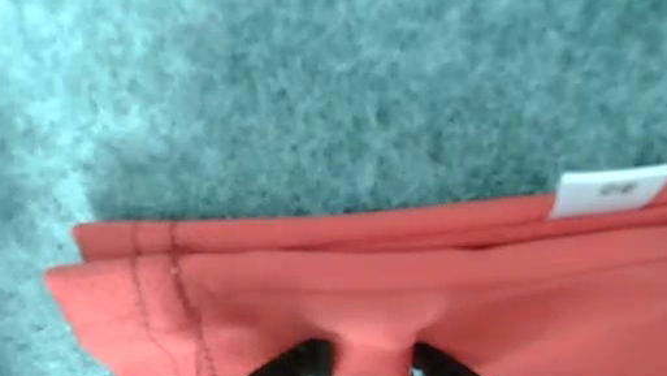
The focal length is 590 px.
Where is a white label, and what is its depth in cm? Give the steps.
Location: (614, 189)
Edge pixels: (555, 195), (664, 186)
Size in pixels = √((664 − 555)² + (195 − 186)²) = 109 px
True size ≈ 2.0 cm
Distance = focal length × true size / size in pixels = 590 × 2.0 / 109 = 10.8 cm
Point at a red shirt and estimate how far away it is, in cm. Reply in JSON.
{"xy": [494, 298], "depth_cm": 11.7}
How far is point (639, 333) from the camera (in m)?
0.122
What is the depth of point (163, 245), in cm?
10.9
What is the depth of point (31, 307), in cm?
12.3
